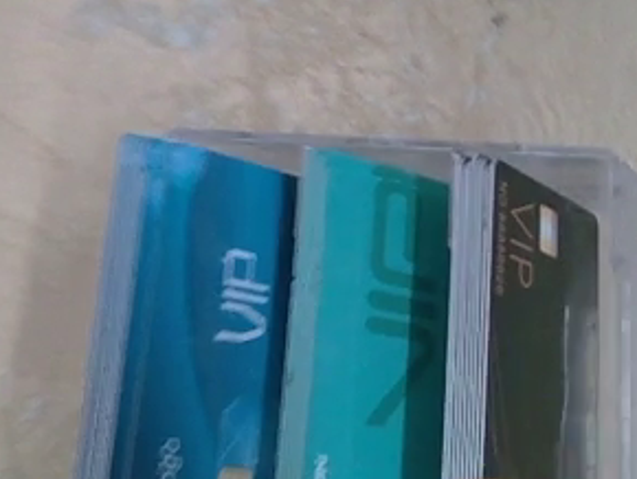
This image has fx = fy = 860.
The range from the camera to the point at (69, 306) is 27cm.
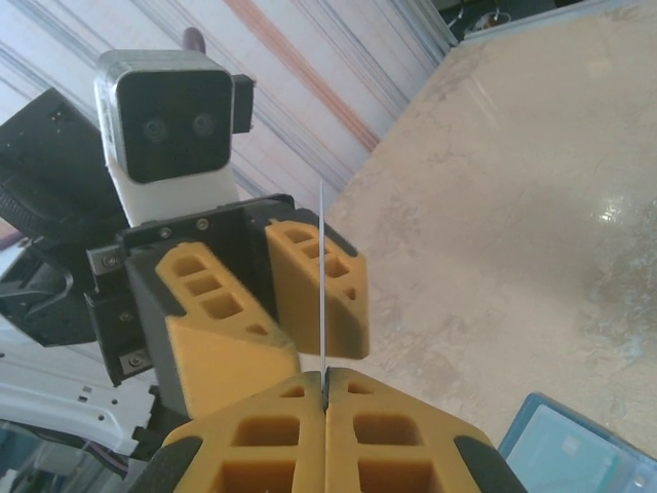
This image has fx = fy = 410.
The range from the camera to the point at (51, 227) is 21cm.
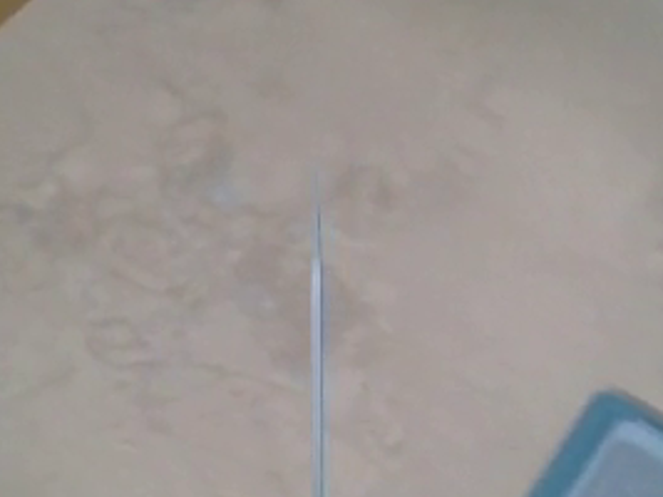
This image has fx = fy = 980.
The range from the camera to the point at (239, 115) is 44cm.
